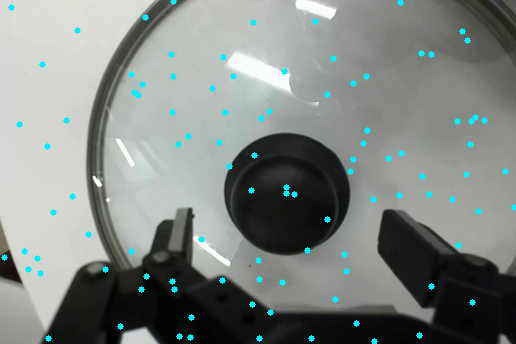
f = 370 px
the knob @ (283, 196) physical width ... 2.2 inches
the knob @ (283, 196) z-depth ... 6.4 inches
